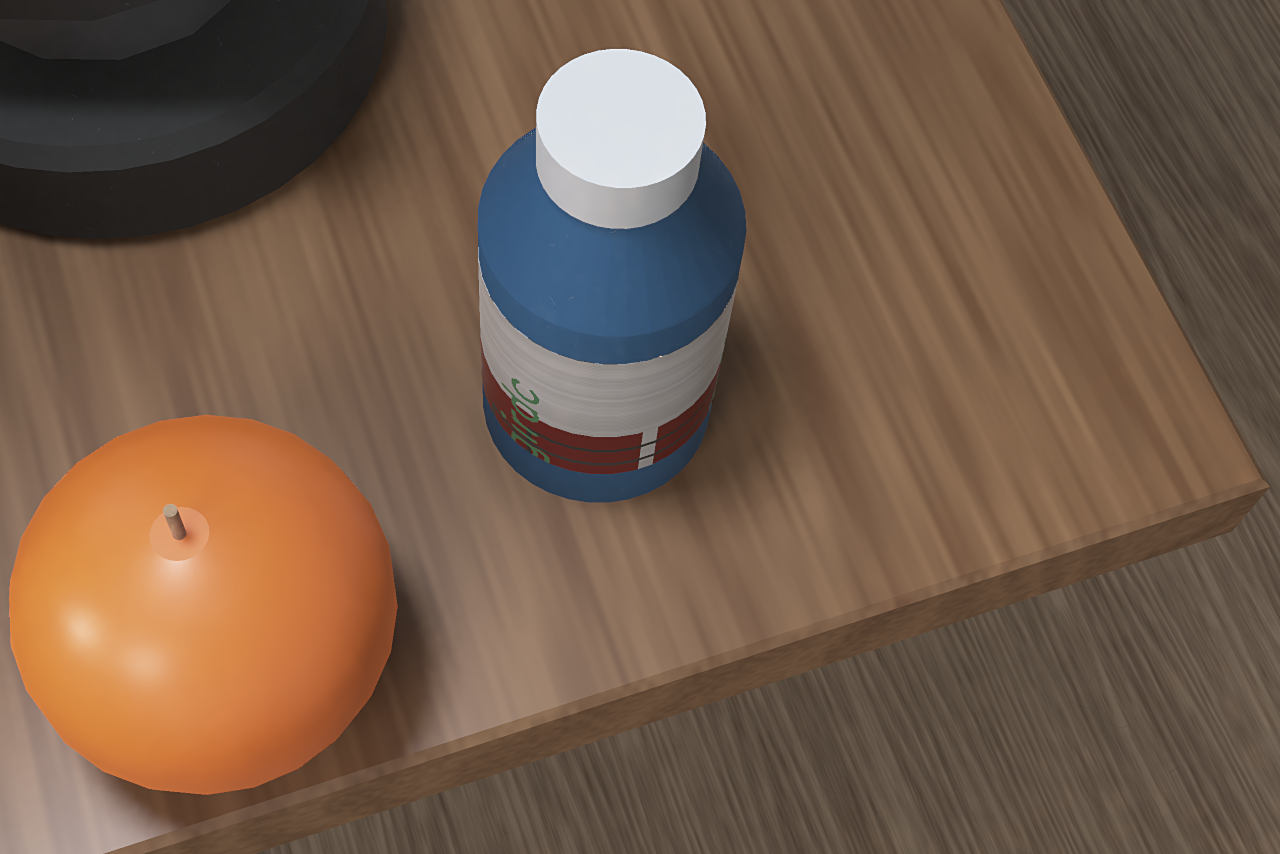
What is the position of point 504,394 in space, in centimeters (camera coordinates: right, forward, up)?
(-2.8, 39.0, 0.7)

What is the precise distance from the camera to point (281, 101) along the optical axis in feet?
1.38

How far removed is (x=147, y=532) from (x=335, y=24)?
0.15 meters

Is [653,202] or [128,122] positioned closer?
[653,202]

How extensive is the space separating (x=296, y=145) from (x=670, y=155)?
0.14 meters

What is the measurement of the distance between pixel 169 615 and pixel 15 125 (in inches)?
5.44

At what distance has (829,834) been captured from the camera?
48.17 inches

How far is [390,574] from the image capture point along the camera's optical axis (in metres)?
0.36

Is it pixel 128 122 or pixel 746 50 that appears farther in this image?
pixel 746 50

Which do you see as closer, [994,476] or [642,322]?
[642,322]

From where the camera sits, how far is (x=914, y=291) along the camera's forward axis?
17.52 inches

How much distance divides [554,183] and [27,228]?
0.16 meters

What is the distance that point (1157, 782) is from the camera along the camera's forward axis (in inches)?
49.32

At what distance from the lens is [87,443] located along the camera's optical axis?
41.4cm

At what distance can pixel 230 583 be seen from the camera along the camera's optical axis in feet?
1.09

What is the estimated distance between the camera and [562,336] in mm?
352

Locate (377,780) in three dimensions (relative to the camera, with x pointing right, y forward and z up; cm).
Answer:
(-5.4, 38.8, -7.3)
